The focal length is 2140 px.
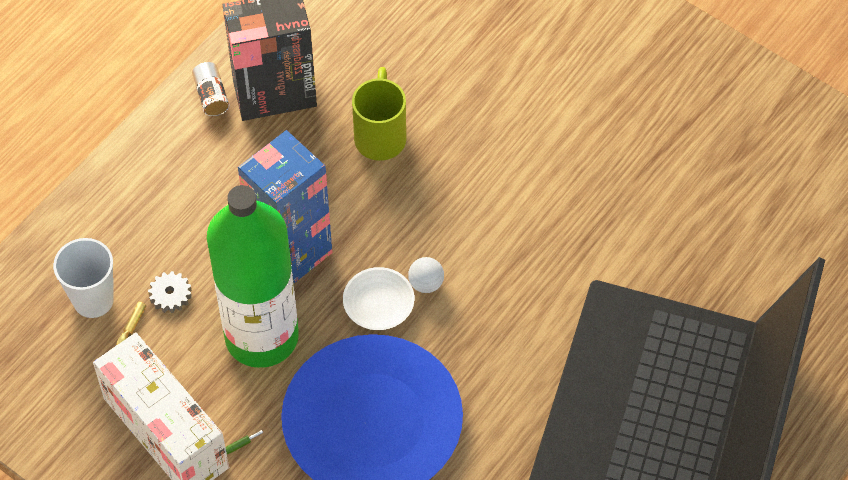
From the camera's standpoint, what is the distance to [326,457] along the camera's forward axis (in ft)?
8.015

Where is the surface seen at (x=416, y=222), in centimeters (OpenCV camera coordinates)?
(-0.9, -2.1, 261.1)

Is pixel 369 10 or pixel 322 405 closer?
pixel 322 405

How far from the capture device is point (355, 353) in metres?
2.506

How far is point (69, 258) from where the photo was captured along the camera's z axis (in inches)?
98.84

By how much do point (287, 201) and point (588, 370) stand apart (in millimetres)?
406

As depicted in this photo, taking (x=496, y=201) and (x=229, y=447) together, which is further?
(x=496, y=201)

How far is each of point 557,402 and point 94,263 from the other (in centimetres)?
57.0

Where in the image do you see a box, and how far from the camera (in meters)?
(293, 197), 2.413 meters

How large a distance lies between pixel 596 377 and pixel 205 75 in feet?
2.063

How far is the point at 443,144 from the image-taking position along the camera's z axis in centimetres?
266.8

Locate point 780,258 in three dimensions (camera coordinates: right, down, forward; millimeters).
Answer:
(430, 22, 2584)

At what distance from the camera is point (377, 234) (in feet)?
8.537

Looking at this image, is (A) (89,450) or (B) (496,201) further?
(B) (496,201)

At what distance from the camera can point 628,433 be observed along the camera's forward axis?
8.046 feet

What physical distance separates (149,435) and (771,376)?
2.273 ft

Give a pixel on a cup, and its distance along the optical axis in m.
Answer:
(86, 276), 2.552 m

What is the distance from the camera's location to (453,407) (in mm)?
2467

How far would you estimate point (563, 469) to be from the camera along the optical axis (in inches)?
95.71
